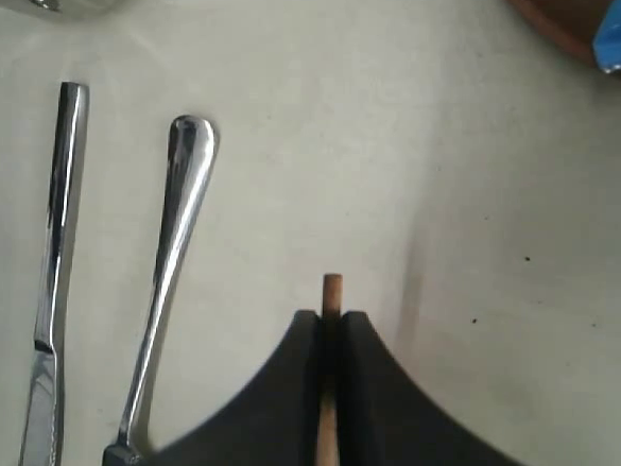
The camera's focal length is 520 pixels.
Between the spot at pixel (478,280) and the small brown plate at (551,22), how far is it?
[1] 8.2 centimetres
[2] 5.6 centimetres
1
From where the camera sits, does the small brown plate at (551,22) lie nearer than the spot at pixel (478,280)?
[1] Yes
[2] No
1
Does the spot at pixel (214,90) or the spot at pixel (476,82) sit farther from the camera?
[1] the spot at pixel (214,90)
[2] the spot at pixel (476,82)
1
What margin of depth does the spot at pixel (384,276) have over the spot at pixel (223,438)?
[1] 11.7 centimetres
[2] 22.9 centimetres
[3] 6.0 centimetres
1
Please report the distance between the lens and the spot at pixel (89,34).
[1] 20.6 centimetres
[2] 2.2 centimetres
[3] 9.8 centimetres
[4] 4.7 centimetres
1
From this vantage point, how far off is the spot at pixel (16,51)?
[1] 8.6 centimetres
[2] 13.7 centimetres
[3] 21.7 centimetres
3
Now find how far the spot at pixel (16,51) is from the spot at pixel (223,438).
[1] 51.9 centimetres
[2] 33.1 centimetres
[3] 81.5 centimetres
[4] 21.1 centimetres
4
